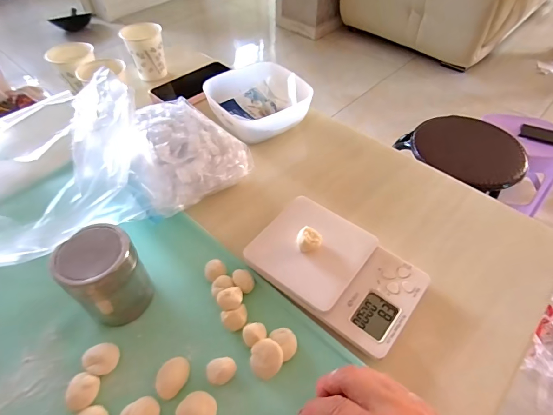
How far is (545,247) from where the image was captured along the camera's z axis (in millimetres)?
420

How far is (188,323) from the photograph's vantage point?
363 millimetres

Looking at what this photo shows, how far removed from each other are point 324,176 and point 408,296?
0.207m

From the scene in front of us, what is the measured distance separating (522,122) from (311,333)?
141.9cm

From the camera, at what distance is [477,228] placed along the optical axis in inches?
17.52

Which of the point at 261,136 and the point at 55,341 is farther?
the point at 261,136

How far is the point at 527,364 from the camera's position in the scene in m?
1.036

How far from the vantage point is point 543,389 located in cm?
100.6

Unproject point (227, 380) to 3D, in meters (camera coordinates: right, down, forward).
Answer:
(-0.045, 0.157, 0.318)

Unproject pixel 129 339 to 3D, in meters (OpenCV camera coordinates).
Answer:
(-0.146, 0.132, 0.348)

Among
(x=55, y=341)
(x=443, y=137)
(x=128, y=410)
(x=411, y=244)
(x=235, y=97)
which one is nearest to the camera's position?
(x=128, y=410)

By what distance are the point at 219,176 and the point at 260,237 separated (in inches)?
4.06

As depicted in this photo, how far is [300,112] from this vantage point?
54.5 centimetres

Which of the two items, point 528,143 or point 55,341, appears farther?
point 528,143

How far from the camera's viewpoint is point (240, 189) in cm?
49.9

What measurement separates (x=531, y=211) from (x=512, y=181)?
63.3 cm

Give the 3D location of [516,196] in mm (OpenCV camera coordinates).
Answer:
(1073, -51, 1567)

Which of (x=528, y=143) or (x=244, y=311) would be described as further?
(x=528, y=143)

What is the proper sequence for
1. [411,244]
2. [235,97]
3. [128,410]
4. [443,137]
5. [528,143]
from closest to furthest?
[128,410], [411,244], [235,97], [443,137], [528,143]

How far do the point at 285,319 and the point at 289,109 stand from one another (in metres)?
0.322

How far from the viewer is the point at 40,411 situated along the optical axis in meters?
0.311

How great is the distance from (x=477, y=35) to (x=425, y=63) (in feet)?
1.249

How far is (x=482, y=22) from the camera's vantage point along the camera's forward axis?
209.4 cm
